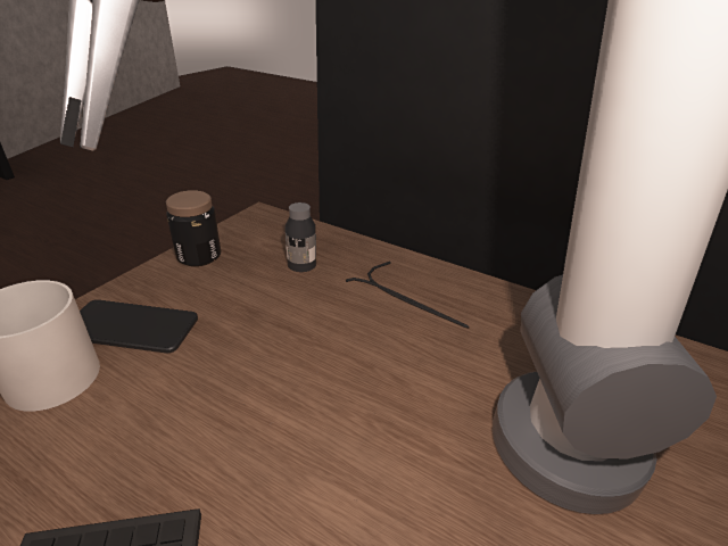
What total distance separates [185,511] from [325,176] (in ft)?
2.61

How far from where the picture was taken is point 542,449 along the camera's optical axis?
411 millimetres

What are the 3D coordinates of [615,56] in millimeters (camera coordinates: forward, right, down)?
(252, 138, -118)

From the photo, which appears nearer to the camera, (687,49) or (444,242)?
(687,49)

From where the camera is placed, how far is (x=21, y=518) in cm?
37.8

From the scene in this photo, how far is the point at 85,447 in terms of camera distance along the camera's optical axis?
1.425 ft

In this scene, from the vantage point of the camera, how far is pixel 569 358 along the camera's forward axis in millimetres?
352

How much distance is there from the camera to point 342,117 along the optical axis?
37.57 inches

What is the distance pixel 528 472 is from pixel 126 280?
57.0cm

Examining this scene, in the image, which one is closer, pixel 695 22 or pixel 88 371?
pixel 695 22

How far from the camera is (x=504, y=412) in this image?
0.44 meters

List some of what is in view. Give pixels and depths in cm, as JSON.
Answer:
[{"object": "bottle", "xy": [300, 238], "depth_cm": 65.9}, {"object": "phone", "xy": [137, 325], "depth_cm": 56.6}, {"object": "jar", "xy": [193, 228], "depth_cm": 65.2}]

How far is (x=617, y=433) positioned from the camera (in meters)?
0.35

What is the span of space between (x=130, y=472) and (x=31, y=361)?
0.470 feet

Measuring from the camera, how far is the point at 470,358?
552 mm

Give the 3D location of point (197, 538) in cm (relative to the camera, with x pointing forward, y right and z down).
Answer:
(36.3, -13.2, 21.0)

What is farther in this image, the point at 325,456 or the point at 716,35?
the point at 325,456

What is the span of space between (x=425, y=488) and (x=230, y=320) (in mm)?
320
